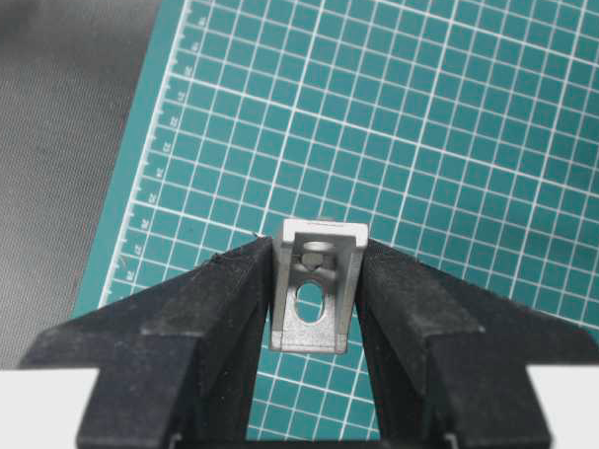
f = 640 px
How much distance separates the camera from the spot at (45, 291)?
23.4 cm
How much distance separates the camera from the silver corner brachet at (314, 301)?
23.5 cm
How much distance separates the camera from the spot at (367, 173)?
23.7 cm
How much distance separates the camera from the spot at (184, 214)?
23.3 cm
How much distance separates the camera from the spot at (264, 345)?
23.3 cm
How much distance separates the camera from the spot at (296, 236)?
14.0 cm
